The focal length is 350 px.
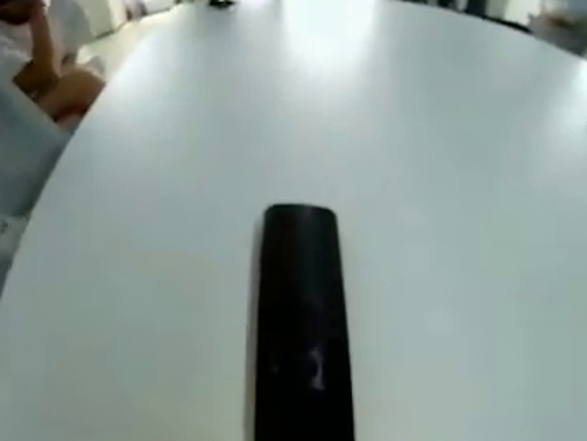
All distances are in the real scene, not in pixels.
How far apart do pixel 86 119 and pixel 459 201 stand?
318mm

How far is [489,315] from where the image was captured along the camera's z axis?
5.81 inches

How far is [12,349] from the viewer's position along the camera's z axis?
0.14 metres

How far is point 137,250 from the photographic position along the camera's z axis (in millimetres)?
175

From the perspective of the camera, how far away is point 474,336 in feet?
0.46

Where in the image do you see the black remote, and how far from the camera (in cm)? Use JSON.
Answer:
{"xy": [300, 352], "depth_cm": 11.7}

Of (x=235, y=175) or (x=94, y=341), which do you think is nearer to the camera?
(x=94, y=341)

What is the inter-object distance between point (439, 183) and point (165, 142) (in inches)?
7.51

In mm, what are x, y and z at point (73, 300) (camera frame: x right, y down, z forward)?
(-118, 36, 155)

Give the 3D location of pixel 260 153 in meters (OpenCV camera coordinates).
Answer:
(-0.021, -0.044, 0.225)

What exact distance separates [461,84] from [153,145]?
0.30m

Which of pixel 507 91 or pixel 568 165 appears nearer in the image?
pixel 568 165

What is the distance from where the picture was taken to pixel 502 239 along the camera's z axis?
0.591ft

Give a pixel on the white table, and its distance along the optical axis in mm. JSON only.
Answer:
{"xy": [563, 303], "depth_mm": 151}

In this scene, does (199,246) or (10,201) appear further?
(10,201)

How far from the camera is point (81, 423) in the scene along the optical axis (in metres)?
0.11

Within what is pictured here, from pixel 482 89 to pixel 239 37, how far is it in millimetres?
289

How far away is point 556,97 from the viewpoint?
1.150 ft

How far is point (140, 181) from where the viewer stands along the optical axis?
0.21 meters
